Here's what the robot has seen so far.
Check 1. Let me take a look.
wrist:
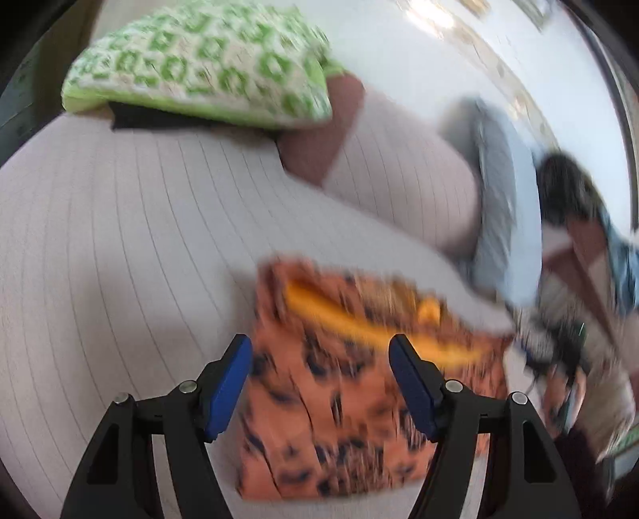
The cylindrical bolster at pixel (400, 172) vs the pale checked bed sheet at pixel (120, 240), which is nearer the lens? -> pale checked bed sheet
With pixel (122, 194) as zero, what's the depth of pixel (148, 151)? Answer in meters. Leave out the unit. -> 0.044
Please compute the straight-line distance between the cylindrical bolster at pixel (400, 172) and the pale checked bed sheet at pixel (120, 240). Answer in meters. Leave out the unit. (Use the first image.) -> 0.491
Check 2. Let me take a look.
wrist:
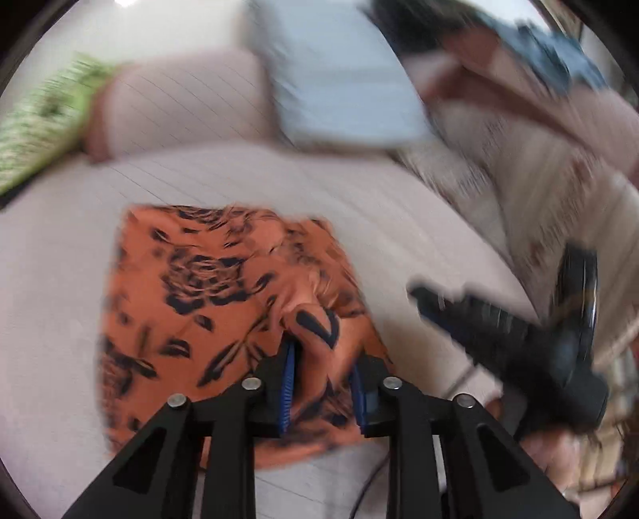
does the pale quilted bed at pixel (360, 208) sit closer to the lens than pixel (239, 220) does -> no
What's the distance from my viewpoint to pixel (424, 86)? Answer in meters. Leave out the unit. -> 0.456
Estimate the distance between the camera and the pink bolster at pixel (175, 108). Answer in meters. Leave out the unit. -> 0.365
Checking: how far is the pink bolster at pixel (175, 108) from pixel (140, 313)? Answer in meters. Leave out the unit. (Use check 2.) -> 0.465
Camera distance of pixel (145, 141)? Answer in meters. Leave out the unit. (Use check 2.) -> 0.382
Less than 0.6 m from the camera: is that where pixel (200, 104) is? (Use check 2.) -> yes
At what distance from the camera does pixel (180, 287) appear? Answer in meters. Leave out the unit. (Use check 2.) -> 0.183
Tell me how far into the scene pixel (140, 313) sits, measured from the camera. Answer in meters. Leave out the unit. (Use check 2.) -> 0.157
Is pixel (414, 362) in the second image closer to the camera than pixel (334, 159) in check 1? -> yes
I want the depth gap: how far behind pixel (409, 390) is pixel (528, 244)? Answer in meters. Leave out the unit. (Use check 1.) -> 0.381
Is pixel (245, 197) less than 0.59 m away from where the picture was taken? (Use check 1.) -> yes
